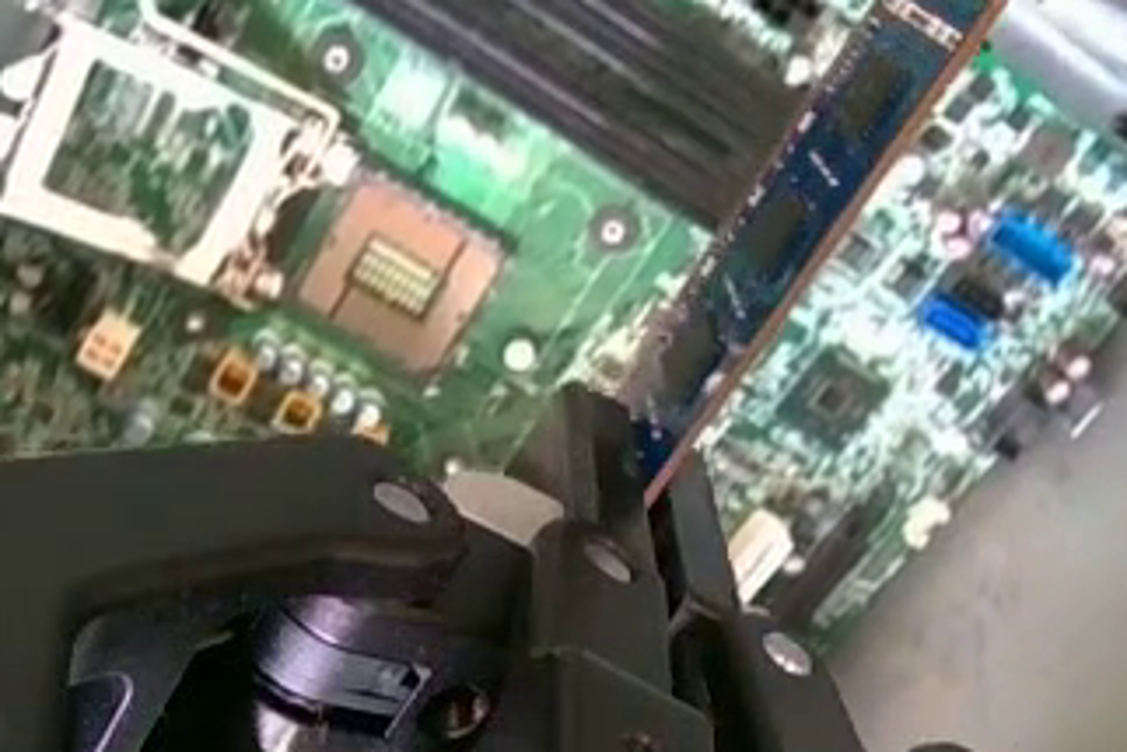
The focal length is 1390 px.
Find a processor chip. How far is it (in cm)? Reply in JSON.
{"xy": [400, 278], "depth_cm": 33.8}
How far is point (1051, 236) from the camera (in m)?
0.33
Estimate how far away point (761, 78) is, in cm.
31.1
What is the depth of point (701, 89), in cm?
31.2
